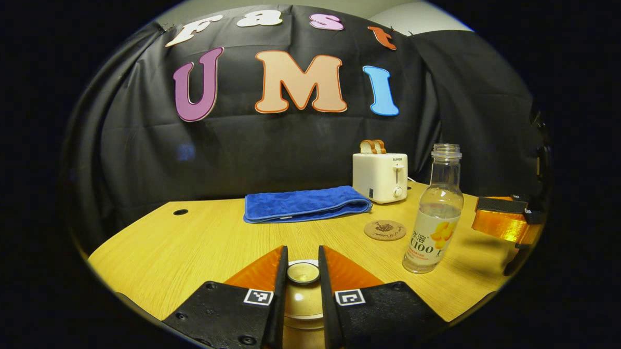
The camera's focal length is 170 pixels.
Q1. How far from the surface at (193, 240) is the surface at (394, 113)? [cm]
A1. 89.6

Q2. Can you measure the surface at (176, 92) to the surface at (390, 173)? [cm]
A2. 85.0

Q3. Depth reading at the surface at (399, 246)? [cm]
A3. 24.0

